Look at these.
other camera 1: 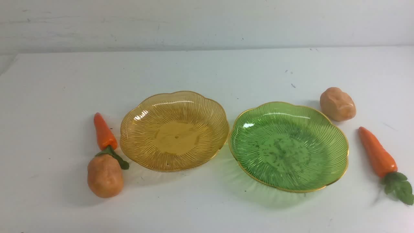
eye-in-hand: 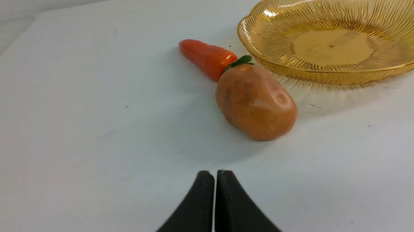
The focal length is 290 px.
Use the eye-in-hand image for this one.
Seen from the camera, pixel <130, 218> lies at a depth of 24.5 centimeters.
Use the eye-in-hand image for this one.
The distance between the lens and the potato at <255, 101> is 25.3 centimeters.
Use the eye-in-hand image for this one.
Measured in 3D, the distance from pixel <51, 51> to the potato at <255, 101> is 41.0 centimeters.
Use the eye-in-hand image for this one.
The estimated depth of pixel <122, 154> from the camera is 30.3 centimeters.
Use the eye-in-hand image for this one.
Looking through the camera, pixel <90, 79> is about 42.1 centimeters away.
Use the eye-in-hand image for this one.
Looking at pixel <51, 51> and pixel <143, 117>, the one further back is pixel <51, 51>.
